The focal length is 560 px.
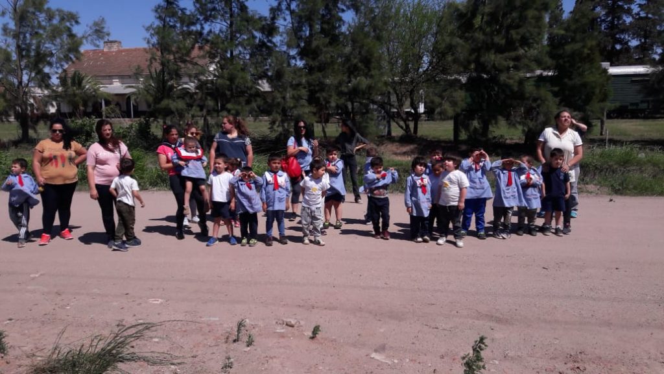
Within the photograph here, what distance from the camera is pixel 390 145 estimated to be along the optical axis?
66.6ft

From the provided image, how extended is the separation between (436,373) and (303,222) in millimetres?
3692

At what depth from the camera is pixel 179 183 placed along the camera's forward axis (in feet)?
26.0

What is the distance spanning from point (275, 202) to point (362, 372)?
144 inches

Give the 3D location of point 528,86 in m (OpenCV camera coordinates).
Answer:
(5.91, -3.04, 16.97)

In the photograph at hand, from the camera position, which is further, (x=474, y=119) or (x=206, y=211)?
(x=474, y=119)

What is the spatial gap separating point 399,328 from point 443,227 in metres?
2.98

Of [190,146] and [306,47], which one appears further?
[306,47]

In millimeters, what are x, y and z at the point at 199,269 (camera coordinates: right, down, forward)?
(-1522, 942, 6461)

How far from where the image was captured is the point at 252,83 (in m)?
16.5

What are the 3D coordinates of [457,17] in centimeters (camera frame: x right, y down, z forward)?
(400, -540, 1794)

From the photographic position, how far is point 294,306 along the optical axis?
17.3ft

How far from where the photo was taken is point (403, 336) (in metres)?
4.66

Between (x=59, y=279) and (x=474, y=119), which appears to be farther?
(x=474, y=119)

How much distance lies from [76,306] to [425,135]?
63.8 ft

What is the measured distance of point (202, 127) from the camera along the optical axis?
1689 cm

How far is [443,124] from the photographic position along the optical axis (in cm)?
3102

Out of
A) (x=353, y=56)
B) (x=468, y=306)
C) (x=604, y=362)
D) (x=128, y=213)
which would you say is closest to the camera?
(x=604, y=362)

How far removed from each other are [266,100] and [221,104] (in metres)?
1.35

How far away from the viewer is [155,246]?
296 inches

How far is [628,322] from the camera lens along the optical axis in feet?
16.0

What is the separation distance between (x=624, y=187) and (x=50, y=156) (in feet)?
33.7

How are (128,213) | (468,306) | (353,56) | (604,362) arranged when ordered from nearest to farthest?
(604,362)
(468,306)
(128,213)
(353,56)
